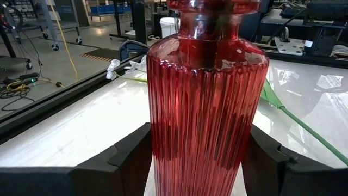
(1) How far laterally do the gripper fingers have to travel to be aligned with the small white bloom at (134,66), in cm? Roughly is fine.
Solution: 9cm to the left
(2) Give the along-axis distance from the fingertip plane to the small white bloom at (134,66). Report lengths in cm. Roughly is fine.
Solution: ~22cm
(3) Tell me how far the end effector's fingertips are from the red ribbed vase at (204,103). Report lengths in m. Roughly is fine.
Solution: ~0.05m
